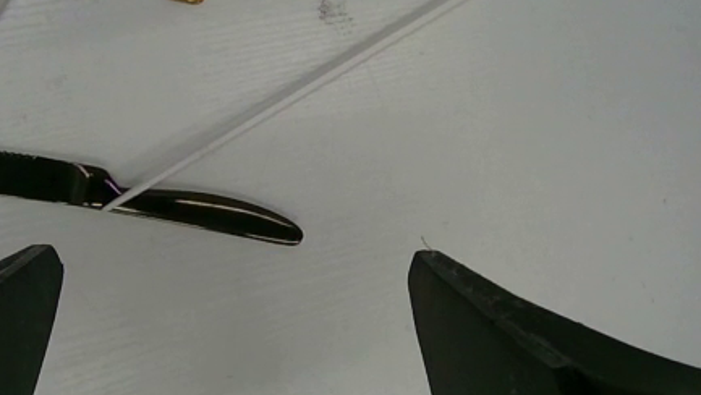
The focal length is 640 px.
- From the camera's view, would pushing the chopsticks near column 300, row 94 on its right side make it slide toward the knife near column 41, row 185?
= yes
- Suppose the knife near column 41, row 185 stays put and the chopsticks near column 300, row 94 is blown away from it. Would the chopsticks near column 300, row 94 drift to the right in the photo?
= yes
